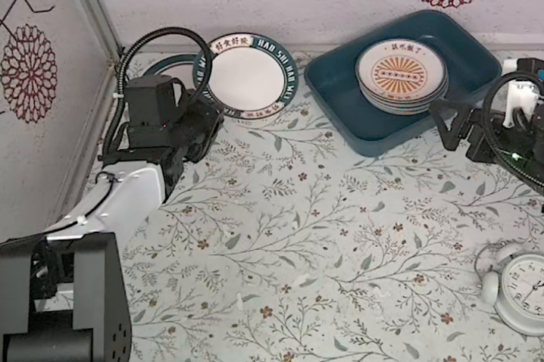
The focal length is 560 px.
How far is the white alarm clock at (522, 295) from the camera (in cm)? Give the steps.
Endpoints: (522, 254), (522, 336)
Physical size ≈ 12.1 cm
Apparent size = 336 - 254 = 82 px
Distance = focal length · physical size / apparent size = 560 · 12.1 / 82 = 82.6 cm
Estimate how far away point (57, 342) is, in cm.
45.5
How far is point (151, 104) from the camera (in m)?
0.711
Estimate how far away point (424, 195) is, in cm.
101.3
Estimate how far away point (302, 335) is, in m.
0.855
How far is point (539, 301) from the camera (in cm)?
84.6
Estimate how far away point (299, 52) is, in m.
1.240
